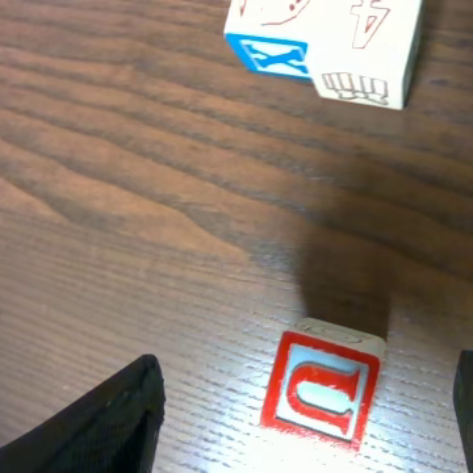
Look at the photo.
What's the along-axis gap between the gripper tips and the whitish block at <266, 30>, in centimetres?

~7.5 centimetres

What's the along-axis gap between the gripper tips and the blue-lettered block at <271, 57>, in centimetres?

~8.7 centimetres

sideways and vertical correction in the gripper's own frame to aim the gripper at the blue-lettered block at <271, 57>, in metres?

Left by 0.011 metres; up by 0.066 metres

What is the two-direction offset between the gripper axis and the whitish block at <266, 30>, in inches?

Left by 0.4 inches; up by 2.9 inches

